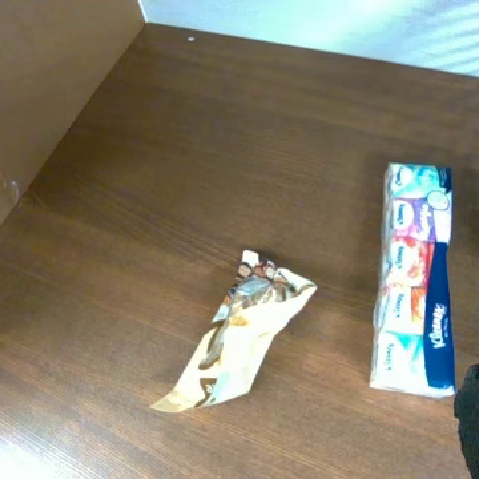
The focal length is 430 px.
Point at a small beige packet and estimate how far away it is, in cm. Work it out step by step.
Position in the image: (269, 294)
Edge pixels: (198, 406), (280, 269)
Size in pixels = √((280 - 198)² + (406 - 269)²) = 160 px
True size ≈ 17.5 cm
Depth = focal length × true size / size in pixels = 430 × 17.5 / 160 = 47.0 cm
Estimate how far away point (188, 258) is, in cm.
57.7
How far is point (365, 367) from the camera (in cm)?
48.4
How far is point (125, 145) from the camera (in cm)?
68.6
